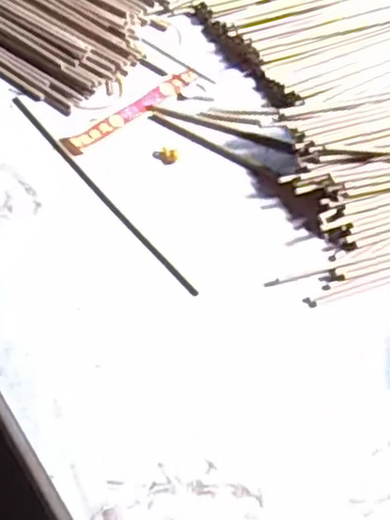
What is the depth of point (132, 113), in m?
0.51
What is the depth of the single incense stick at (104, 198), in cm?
46.5
